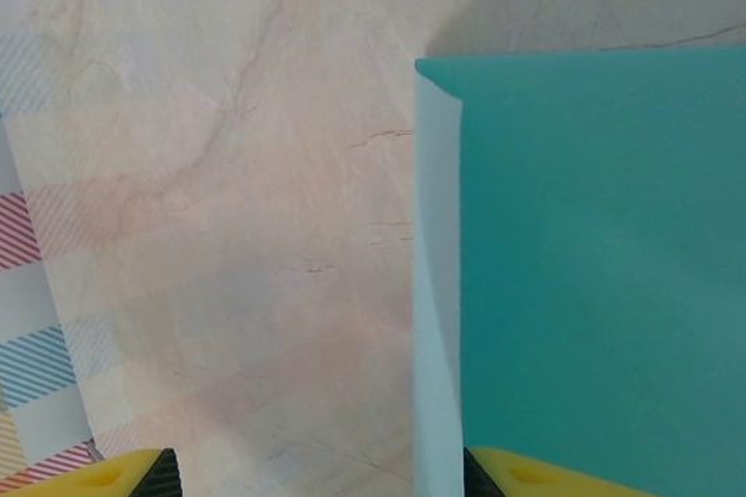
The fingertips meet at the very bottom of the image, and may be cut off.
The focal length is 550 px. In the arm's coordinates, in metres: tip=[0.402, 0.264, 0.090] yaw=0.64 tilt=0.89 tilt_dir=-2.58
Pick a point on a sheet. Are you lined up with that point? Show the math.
Sheet: pixel (593, 281)
Going straight down, the gripper lands at: (550, 331)
Error right in the image ~ 0.007 m
Error up in the image ~ 0.016 m
Image right, in the arm's axes = (cos(yaw), sin(yaw)) = (cos(0.64), sin(0.64)) = (0.802, 0.597)
Image up, in the arm's axes = (-sin(yaw), cos(yaw)) = (-0.597, 0.802)
Move = error right * image right + error up * image up = 0.007 * (0.802, 0.597) + 0.016 * (-0.597, 0.802) = (-0.004, 0.017) m
Goal = tip + move = (0.402, 0.264) + (-0.004, 0.017) = (0.398, 0.281) m
Length of the move = sqrt((-0.004)**2 + 0.017**2) = 0.017 m
Lined up (within 0.02 m)? 0.017 < 0.02, so yes
